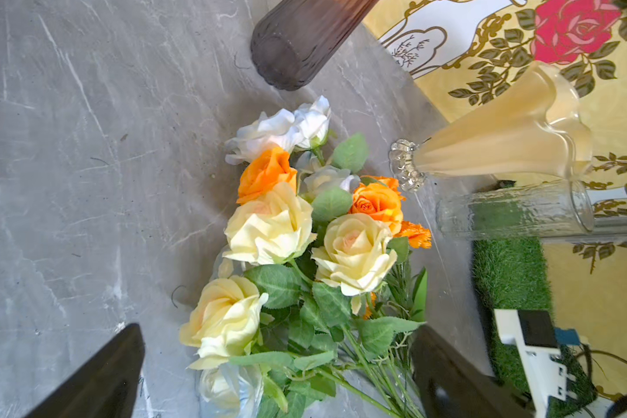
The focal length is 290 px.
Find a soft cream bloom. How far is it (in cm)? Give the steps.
Location: (270, 234)
Endpoints: (225, 257), (310, 205)
Size in pixels = √((310 - 225)² + (257 - 205)²) = 100 px
Real size ≈ 8.7 cm
Depth = focal length · real size / size in pixels = 290 · 8.7 / 100 = 25.2 cm
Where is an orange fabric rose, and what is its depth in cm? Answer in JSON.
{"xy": [418, 234], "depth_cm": 36.1}
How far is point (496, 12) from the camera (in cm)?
50.4
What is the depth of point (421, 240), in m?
0.360
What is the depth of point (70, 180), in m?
0.269
